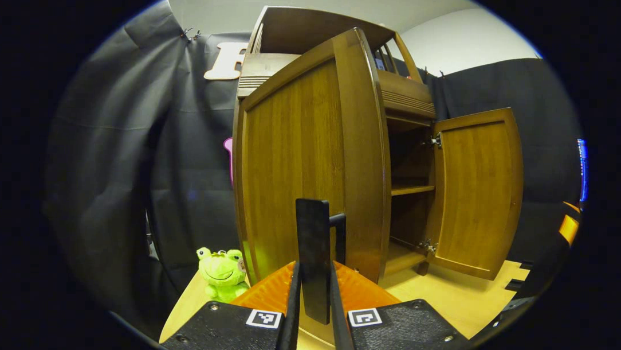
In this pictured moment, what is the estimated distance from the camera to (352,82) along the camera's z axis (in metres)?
0.140

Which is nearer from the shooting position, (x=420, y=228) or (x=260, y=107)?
(x=260, y=107)

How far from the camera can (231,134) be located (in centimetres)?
67.1

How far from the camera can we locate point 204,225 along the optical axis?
0.599 meters

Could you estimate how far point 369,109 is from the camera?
0.427 feet

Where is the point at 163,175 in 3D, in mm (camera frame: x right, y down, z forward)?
(-543, -1, 516)

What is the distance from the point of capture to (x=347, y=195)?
14.8 centimetres

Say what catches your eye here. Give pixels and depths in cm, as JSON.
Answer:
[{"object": "plush frog", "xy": [223, 273], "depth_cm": 34.3}, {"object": "handle", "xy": [314, 257], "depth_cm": 12.0}]

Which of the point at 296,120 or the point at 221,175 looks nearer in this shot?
the point at 296,120

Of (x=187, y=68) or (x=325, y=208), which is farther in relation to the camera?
(x=187, y=68)

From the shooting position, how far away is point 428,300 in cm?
30.5

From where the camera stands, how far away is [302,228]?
0.419 feet

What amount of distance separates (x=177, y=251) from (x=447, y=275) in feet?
3.218

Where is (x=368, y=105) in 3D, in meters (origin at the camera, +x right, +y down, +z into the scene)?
(0.046, -0.062, 0.131)

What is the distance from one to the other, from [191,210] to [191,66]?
2.563 feet

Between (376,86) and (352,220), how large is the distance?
126mm

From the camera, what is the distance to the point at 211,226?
1.999 ft

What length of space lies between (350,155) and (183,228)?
27.61 inches
